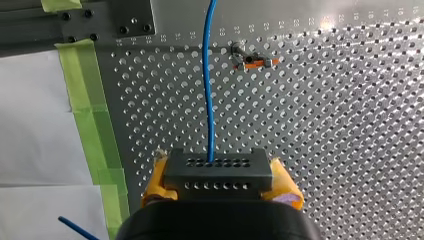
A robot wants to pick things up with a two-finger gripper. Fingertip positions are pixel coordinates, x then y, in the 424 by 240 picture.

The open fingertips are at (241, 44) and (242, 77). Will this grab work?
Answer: Yes

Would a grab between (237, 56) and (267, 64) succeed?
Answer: No

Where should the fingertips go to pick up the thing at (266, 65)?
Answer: [[251, 43], [253, 76]]

